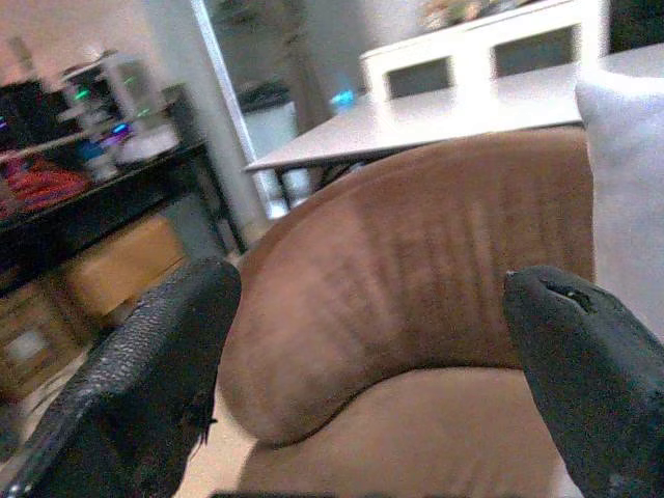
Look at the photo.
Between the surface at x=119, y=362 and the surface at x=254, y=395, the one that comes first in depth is the surface at x=119, y=362.
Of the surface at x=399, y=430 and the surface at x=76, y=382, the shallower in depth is the surface at x=76, y=382.
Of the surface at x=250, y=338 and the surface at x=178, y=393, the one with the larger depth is the surface at x=250, y=338.
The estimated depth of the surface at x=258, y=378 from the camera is 25.7 inches.
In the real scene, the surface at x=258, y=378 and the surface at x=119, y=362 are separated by 24.6 inches, point to point.
